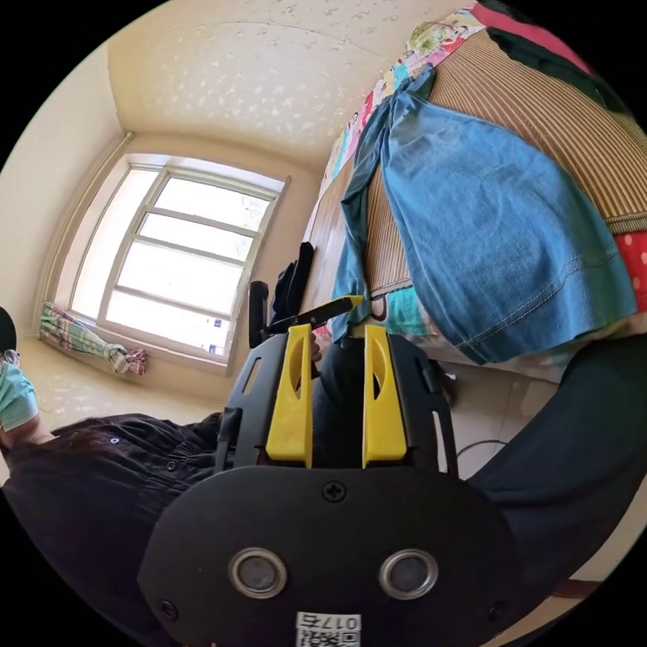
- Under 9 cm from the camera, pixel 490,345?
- no
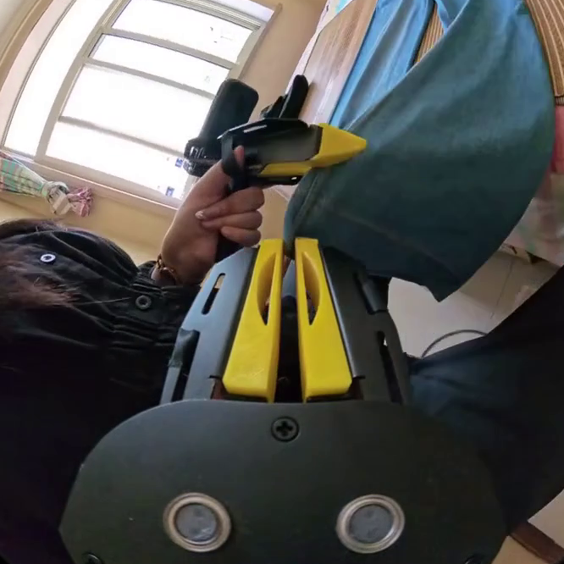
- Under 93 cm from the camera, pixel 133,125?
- no
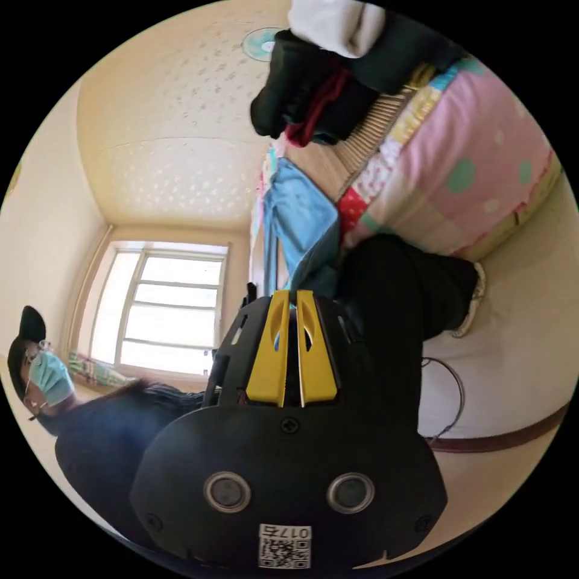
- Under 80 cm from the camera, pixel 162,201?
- no
